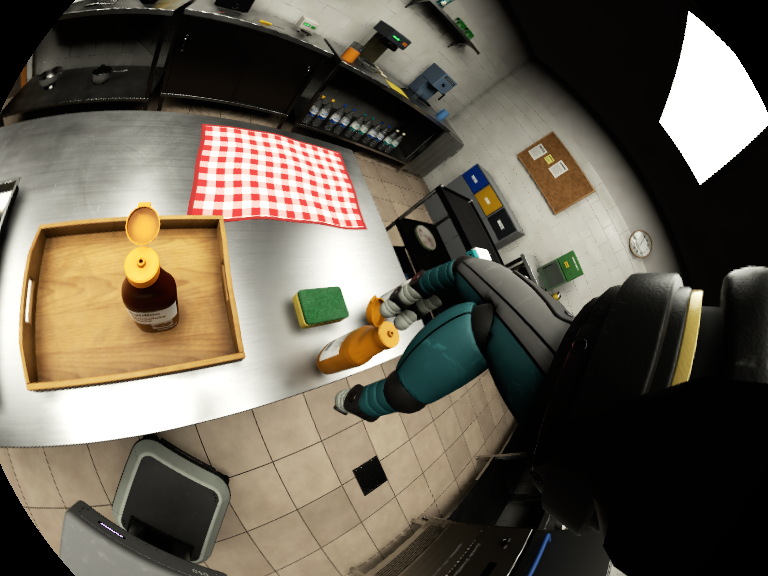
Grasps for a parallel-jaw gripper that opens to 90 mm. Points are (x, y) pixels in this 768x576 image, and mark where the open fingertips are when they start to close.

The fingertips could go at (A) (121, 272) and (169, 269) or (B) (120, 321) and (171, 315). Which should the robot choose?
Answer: A

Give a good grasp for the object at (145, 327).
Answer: [[116, 268], [169, 250]]

